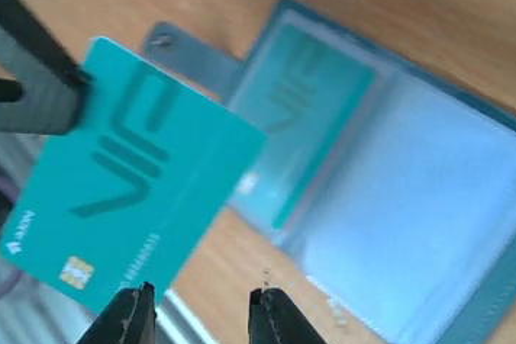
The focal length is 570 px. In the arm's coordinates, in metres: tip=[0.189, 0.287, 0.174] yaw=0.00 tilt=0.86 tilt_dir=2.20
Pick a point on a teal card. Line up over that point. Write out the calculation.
Teal card: pixel (122, 195)
Spot straight below the gripper: (431, 271)
Gap right in the picture: about -0.059 m
Gap up in the picture: about 0.025 m
Picture right, in the arm's axes = (cos(yaw), sin(yaw)) = (cos(0.00), sin(0.00)) = (1.000, 0.000)
Picture up, in the arm's axes = (-sin(yaw), cos(yaw)) = (0.000, 1.000)
Move = gap right * picture right + gap up * picture up = -0.059 * (1.000, 0.000) + 0.025 * (0.000, 1.000) = (-0.059, 0.025) m
Target = tip + move = (0.189, 0.287) + (-0.059, 0.025) = (0.130, 0.312) m
Distance to move = sqrt((-0.059)^2 + 0.025^2) = 0.064 m
Lined up already (within 0.02 m)? 0.064 >= 0.02, so no
